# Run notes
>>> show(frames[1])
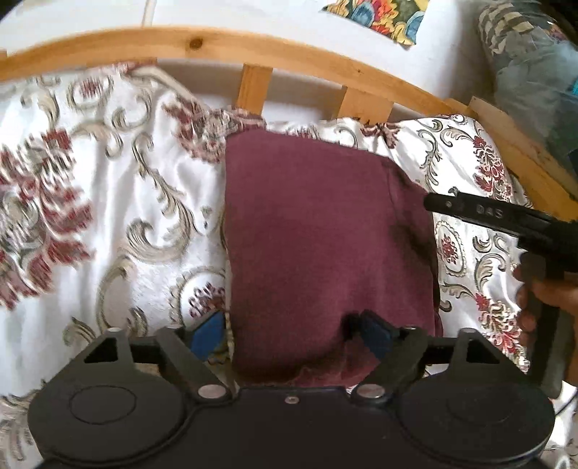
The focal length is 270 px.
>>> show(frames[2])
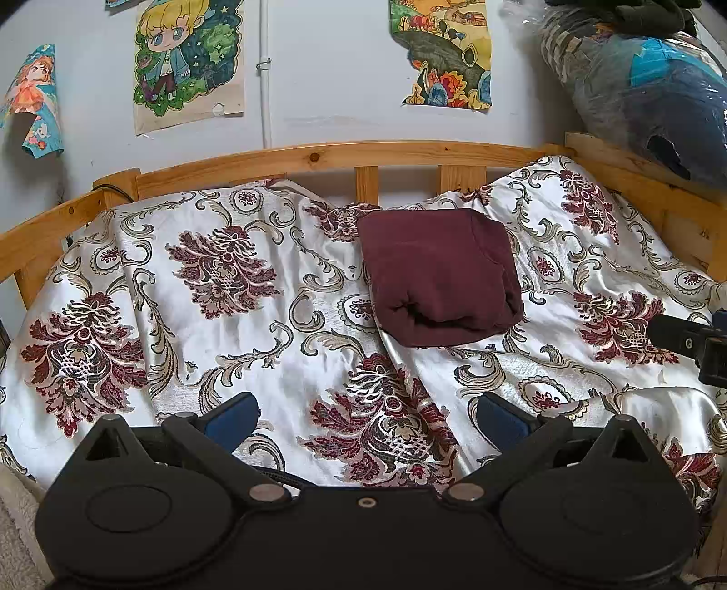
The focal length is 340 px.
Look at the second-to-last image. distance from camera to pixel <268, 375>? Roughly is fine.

approximately 14 cm

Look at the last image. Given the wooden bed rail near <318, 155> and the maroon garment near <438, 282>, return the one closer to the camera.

the maroon garment

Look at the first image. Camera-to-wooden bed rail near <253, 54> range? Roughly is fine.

approximately 34 cm

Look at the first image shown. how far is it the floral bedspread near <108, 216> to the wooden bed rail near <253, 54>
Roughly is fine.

approximately 32 cm

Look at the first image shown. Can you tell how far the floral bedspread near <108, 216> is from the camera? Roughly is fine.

approximately 21 cm

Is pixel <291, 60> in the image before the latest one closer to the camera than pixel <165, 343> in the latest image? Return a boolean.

false

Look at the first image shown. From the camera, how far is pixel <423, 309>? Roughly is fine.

approximately 20 cm

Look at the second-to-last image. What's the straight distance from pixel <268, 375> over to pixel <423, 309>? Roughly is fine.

approximately 13 cm

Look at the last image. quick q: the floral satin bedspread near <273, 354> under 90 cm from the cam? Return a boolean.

true

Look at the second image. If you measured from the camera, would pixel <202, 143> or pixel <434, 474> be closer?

pixel <434, 474>

